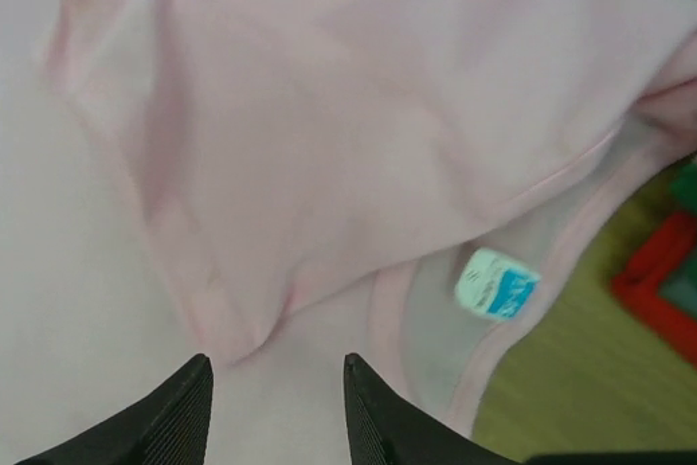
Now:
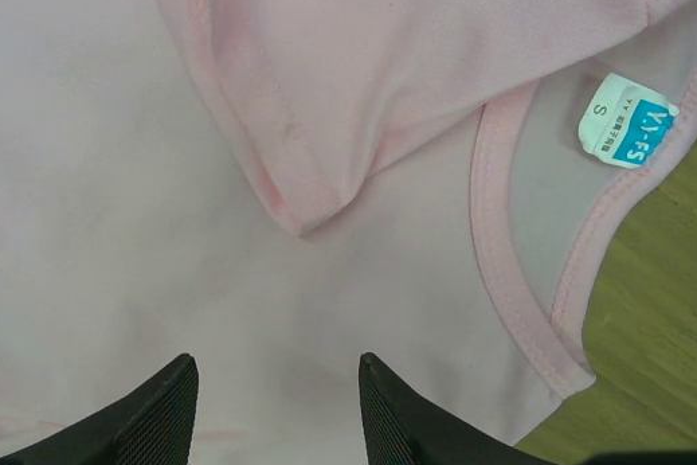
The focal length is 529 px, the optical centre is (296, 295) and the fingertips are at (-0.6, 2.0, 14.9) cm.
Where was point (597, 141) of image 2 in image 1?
[472, 299]
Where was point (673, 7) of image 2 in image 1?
[517, 214]
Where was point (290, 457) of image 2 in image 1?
out of view
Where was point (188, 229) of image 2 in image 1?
[126, 354]
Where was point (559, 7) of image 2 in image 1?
[428, 205]
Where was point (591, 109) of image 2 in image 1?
[465, 275]
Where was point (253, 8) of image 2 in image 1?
[179, 184]
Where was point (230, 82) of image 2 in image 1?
[160, 241]
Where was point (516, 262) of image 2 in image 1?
[410, 391]
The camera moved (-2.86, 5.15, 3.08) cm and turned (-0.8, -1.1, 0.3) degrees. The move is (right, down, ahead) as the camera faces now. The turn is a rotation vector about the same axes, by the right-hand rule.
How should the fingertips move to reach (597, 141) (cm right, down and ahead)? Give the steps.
In image 1: (472, 299)
Lens distortion: small
Without the rotation = (472, 299) rotated by (0.8, 1.1, -0.3) degrees = (483, 291)
Disparity in y = 291 − 141 = 150 px
Pixels from centre = 291 − 295 = -4 px
Depth = (focal length × move down − pixels from centre × move ahead) ÷ disparity = (529 × 5.15 − (-4) × 3.08) ÷ 150 = (2724.35 − (-12.32)) ÷ 150 = 2736.67 ÷ 150 = 18.2 cm
Right of the camera ≈ 10.5 cm
Down from the camera ≈ -5.4 cm
From the fingertips = (right, down, depth) − fingertips = (10.5, -5.4, 18.2) − (-0.6, 2.0, 14.9) = (11.1, -7.4, 3.3) cm
Would the fingertips close on that exact spot? no
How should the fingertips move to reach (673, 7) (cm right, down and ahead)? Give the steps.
In image 1: (517, 214)
Lens distortion: small
Without the rotation = (517, 214) rotated by (0.8, 1.1, -0.3) degrees = (529, 205)
Disparity in y = 205 − 7 = 198 px
Pixels from centre = 205 − 295 = -90 px
Depth = (focal length × move down − pixels from centre × move ahead) ÷ disparity = (529 × 5.15 − (-90) × 3.08) ÷ 198 = (2724.35 − (-277.2)) ÷ 198 = 3001.55 ÷ 198 = 15.2 cm
Right of the camera ≈ 11.0 cm
Down from the camera ≈ -8.4 cm
From the fingertips = (right, down, depth) − fingertips = (11.0, -8.4, 15.2) − (-0.6, 2.0, 14.9) = (11.6, -10.4, 0.3) cm
Would the fingertips close on that exact spot? no
